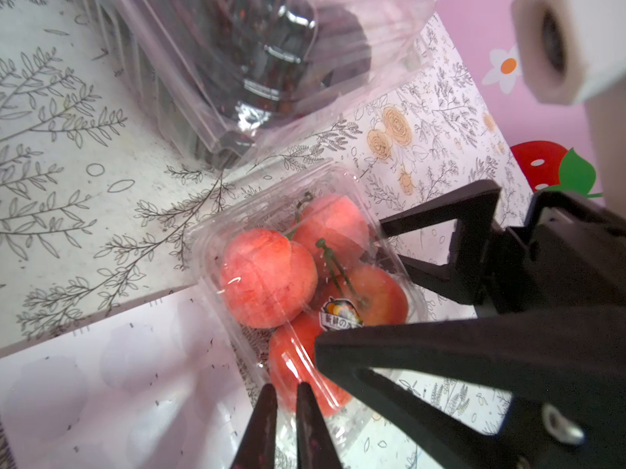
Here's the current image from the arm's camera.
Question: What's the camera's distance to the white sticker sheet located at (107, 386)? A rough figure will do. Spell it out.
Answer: Nine centimetres

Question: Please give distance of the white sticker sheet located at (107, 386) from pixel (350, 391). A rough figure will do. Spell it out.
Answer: Nine centimetres

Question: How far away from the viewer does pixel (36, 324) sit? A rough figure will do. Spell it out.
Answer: Eight centimetres

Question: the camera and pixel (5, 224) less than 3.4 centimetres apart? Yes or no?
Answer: No

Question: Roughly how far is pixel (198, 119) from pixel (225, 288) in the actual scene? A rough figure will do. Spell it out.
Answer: Six centimetres

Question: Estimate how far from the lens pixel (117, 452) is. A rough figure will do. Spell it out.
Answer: Eight centimetres

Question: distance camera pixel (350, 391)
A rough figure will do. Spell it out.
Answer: Ten centimetres

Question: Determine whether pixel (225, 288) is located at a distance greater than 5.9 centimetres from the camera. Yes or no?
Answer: Yes

